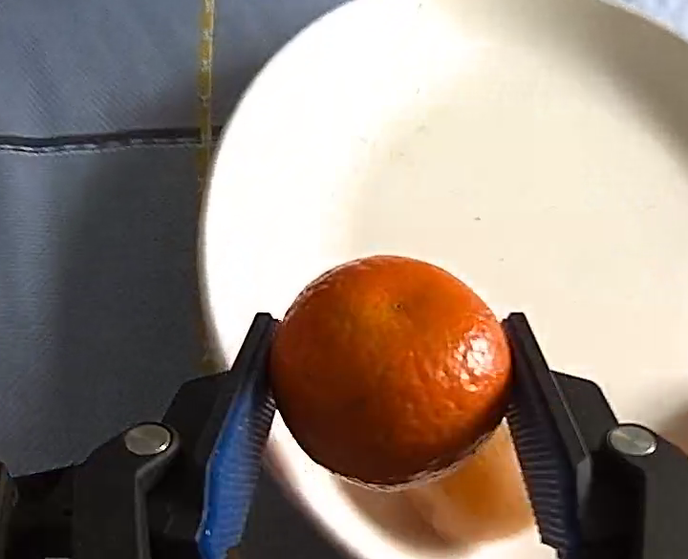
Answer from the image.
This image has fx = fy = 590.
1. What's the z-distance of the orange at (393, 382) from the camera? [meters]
0.095m.
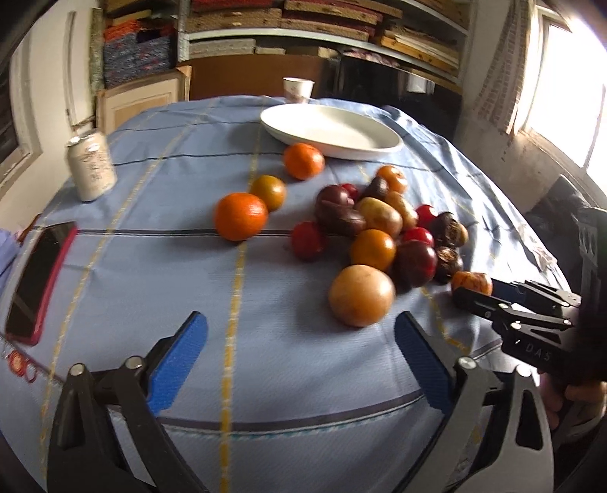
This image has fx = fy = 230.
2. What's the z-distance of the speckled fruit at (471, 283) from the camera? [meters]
0.159m.
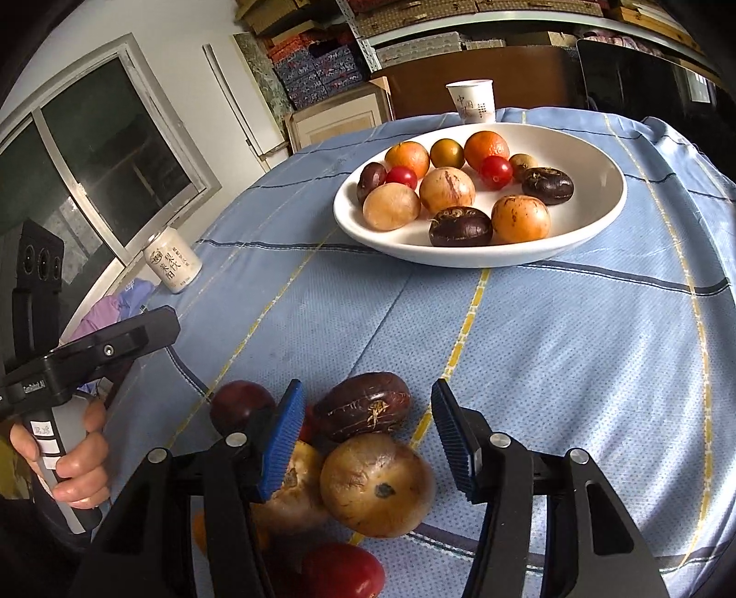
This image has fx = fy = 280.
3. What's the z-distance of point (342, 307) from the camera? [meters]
0.198m.
